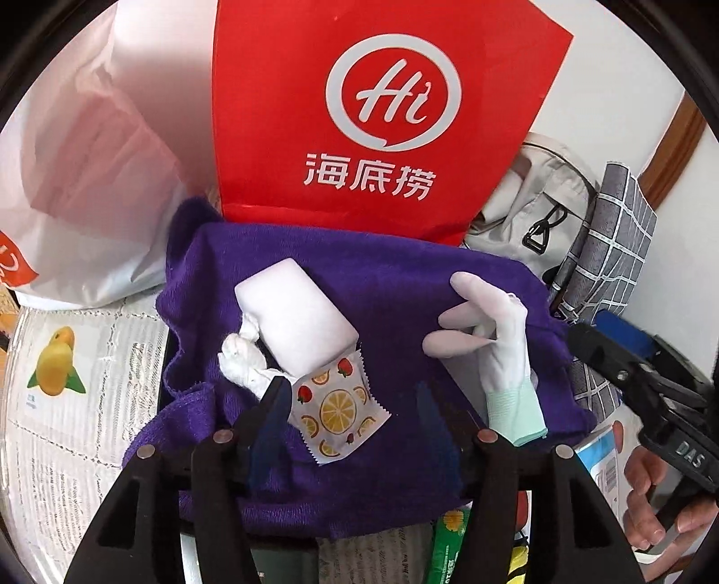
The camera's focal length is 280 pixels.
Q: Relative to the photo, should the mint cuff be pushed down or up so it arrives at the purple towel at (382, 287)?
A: up
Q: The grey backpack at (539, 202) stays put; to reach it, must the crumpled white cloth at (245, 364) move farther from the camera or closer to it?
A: farther
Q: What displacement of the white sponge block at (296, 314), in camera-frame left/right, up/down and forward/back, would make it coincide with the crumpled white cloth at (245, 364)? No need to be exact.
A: left: 3 centimeters, then down: 3 centimeters, then back: 2 centimeters
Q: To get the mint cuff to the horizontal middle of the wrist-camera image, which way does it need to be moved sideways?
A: left
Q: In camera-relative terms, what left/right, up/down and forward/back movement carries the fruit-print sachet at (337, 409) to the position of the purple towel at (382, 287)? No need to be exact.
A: right: 3 centimeters, then up: 8 centimeters, then forward: 8 centimeters
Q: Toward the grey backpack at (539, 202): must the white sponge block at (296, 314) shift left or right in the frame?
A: right
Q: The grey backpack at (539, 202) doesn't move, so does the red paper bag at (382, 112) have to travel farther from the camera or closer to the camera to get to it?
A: farther
